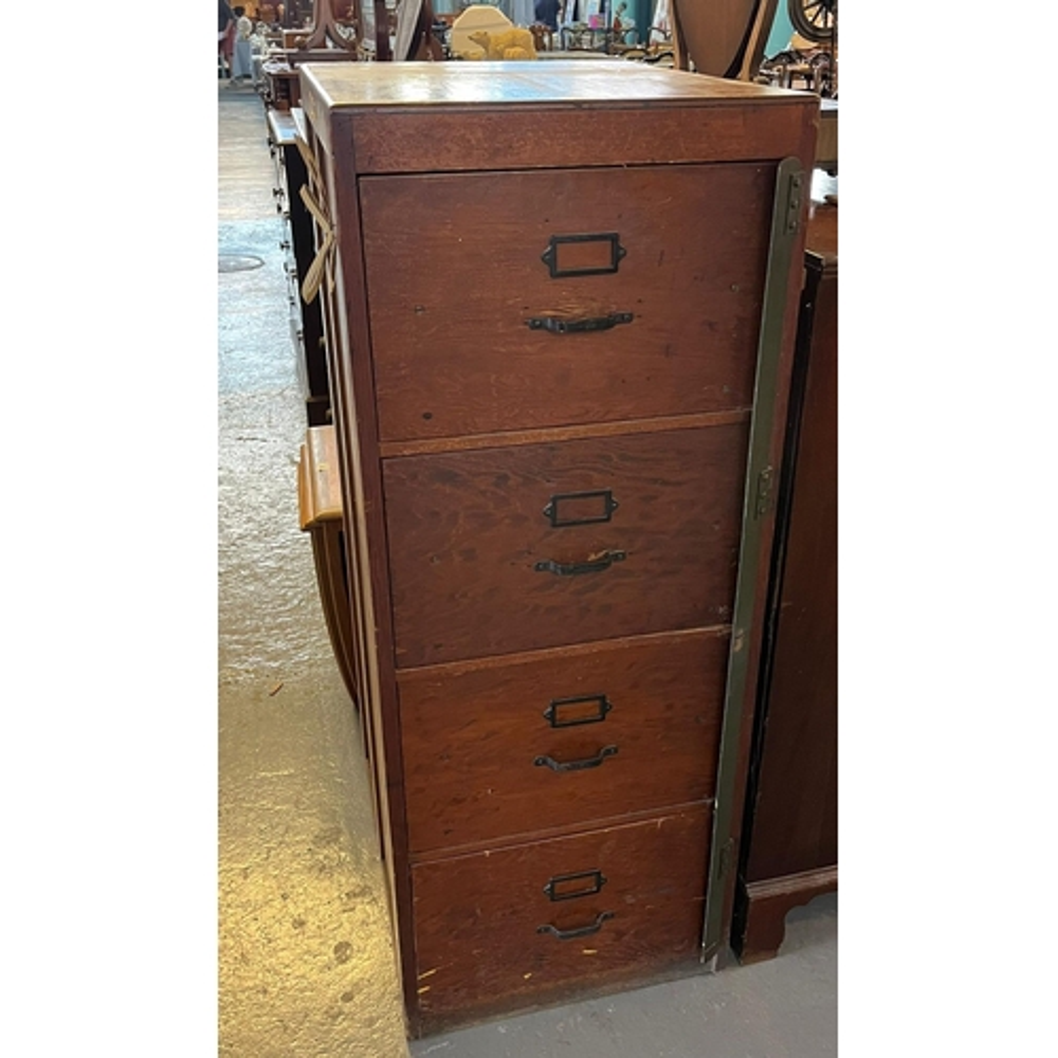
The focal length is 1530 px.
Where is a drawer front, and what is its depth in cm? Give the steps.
Pixel: (563, 278)
Edge pixels: (373, 316), (762, 274)
Size in the image = √((762 − 373)² + (316 − 274)²) = 391 px
True size ≈ 36.2 cm
Distance from the camera = focal length × true size / size in the image = 1530 × 36.2 / 391 = 141.7 cm
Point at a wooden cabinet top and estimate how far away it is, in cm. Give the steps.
Pixel: (546, 115)
Edge pixels: (305, 111), (817, 119)
Size in the image = √((817 − 305)² + (119 − 111)²) = 512 px
True size ≈ 45.7 cm
Distance from the camera = focal length × true size / size in the image = 1530 × 45.7 / 512 = 136.6 cm
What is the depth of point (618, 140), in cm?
136.9
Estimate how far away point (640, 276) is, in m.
1.430
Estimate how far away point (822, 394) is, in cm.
155.6
